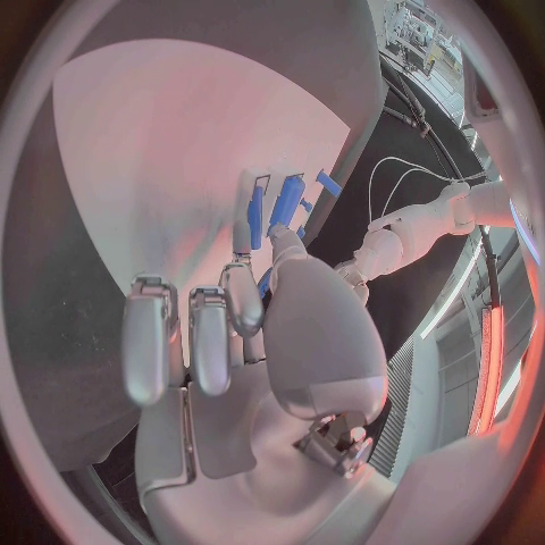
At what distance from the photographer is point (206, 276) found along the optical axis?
0.533ft

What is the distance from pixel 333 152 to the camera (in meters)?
0.239

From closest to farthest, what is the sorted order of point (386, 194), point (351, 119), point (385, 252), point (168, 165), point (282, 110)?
1. point (168, 165)
2. point (282, 110)
3. point (351, 119)
4. point (385, 252)
5. point (386, 194)

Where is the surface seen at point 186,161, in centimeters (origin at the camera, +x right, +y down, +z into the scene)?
(-4.6, -5.0, 7.2)

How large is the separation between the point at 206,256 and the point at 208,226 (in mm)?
29

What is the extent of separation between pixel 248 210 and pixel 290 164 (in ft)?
0.246

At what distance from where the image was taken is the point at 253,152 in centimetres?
10.9

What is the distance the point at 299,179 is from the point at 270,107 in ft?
0.224

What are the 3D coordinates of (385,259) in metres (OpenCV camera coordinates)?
(0.279, -0.023, 0.300)

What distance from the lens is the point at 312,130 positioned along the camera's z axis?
0.149 m

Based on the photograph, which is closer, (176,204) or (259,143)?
(176,204)

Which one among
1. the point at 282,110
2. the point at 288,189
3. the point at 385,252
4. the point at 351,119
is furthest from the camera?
the point at 385,252

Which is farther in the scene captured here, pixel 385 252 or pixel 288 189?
pixel 385 252

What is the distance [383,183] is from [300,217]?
57.5 centimetres

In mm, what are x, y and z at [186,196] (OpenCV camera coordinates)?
(-52, -38, 87)

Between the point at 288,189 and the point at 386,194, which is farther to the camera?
the point at 386,194

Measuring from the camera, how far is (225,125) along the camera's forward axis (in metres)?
0.076

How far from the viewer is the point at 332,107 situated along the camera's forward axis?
0.477 feet

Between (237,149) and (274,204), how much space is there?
67 millimetres

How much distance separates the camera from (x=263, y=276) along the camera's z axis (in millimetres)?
358

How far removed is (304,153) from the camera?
16.9 cm

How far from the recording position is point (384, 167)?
51.3cm

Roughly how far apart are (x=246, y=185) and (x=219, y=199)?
25 mm
